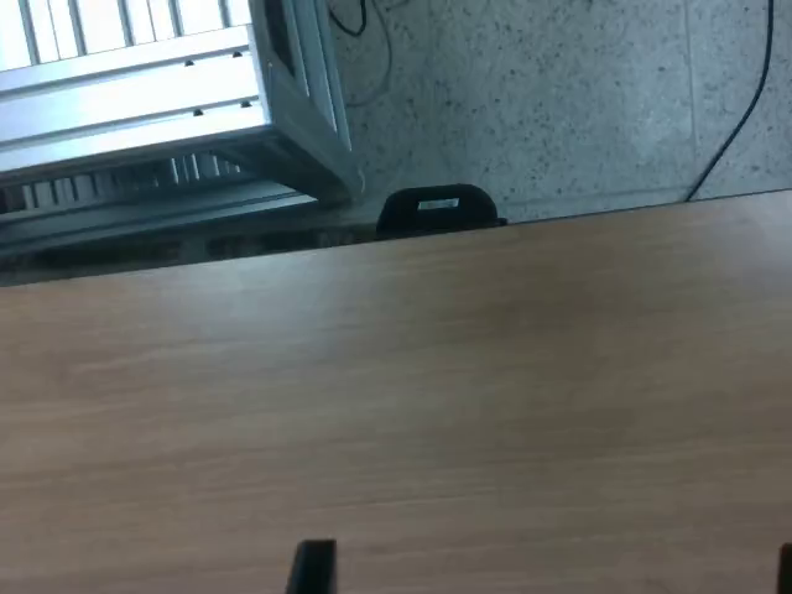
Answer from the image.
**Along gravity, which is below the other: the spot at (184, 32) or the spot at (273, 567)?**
The spot at (273, 567)

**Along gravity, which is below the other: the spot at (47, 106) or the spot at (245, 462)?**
The spot at (245, 462)

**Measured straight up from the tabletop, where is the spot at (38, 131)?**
7.1 centimeters

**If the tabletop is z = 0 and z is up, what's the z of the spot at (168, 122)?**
7.3 centimeters

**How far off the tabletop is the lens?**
52.1 centimeters

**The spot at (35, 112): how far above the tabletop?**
7.2 centimeters

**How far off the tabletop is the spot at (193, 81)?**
7.7 centimeters

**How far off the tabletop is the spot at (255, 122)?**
7.3 centimeters

